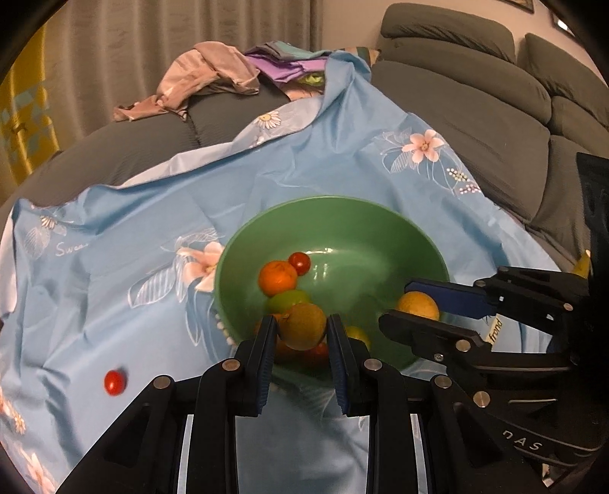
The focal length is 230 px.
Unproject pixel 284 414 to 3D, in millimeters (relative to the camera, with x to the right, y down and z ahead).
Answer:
(-15, 118, 153)

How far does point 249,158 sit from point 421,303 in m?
0.495

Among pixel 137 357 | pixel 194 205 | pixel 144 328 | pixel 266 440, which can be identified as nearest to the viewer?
pixel 266 440

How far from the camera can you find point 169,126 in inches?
15.96

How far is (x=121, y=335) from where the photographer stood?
212 mm

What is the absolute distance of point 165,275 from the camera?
0.246 metres

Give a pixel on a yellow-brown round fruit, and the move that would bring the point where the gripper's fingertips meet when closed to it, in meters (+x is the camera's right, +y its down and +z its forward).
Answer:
[305, 329], offset (0.001, -0.003, -0.024)

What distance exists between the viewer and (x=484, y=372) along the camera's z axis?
6.1 centimetres

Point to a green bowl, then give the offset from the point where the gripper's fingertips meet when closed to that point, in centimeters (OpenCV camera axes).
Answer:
(381, 224), offset (8.8, -7.6, 12.2)

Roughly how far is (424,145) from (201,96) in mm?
565

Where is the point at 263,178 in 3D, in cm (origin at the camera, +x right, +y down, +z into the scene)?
(-7.0, -14.6, 39.1)

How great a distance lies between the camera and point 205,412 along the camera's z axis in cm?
5.3

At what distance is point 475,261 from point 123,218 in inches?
26.25

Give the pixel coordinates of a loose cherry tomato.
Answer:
[114,383]

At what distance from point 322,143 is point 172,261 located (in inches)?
17.91

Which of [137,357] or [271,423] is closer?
[271,423]

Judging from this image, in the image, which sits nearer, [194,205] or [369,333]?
[369,333]

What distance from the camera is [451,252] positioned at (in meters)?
0.319

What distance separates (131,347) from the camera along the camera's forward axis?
0.206m

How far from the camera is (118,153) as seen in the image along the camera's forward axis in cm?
34.6
